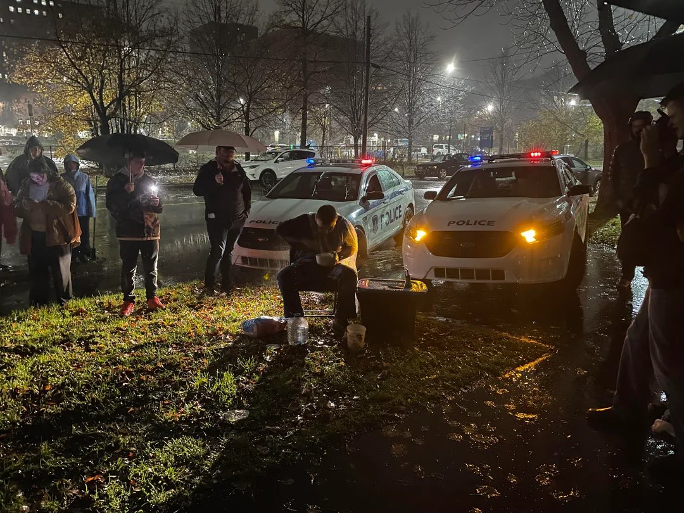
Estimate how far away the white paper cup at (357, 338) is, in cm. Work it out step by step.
Edge pixels: (355, 323), (355, 350)
Real size ≈ 25.7 cm
Size in pixels = 350 - 323 = 27 px
Focal length ≈ 490 px
Distance from the camera = focal length * real size / size in pixels = 490 * 25.7 / 27 = 466.4 cm
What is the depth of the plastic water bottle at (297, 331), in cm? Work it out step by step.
Edge pixels: (297, 316), (297, 345)
Real size ≈ 29.2 cm
Size in pixels = 345 - 316 = 29 px
Distance from the camera = focal length * real size / size in pixels = 490 * 29.2 / 29 = 493.4 cm
